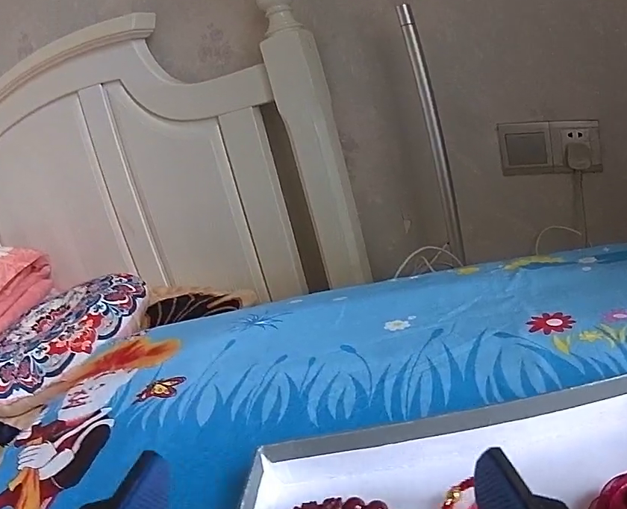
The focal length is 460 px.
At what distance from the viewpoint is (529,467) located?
19.6cm

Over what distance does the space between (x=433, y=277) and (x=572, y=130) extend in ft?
1.412

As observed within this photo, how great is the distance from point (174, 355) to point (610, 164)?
0.709m

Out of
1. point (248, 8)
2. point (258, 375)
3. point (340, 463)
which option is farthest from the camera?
point (248, 8)

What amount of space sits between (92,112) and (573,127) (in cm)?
91.6

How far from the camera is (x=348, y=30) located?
71.4 centimetres

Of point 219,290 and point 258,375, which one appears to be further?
point 219,290

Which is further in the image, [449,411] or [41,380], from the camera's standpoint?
[41,380]

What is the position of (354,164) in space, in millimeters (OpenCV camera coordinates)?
(71, -159, 800)

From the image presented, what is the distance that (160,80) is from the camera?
31.60 inches

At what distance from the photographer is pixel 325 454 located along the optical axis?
0.753 feet

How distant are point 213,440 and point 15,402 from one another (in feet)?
1.544

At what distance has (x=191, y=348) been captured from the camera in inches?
16.44

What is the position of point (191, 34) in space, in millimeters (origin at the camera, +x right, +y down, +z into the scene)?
(-231, -434, 800)

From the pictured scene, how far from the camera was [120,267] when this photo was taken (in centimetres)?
101.1

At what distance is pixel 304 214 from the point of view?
828mm

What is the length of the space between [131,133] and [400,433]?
84.0 centimetres

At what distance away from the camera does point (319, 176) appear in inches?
29.81

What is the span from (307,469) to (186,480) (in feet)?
0.298

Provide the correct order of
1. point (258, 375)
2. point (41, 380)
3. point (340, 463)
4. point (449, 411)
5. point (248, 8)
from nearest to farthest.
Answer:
1. point (340, 463)
2. point (449, 411)
3. point (258, 375)
4. point (41, 380)
5. point (248, 8)

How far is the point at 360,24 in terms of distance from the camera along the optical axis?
2.310 ft

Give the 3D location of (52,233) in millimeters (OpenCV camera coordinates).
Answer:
(-667, -80, 1054)

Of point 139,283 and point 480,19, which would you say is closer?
point 480,19
